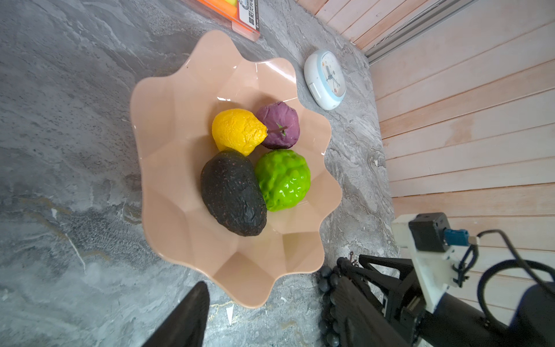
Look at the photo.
My camera shows the fruit bowl near column 168, row 126; should I move up or down in this frame to point straight at it?
Up

Estimate the left/right move needed to align the gripper with the avocado near column 233, row 192. A rough figure will do.
Left: 0.03 m

What advance is still needed to bring the fingertips level with the avocado near column 233, row 192? A rough figure will do.
0.10 m

The fruit bowl near column 168, row 126, left of the hand or right of it?
Left

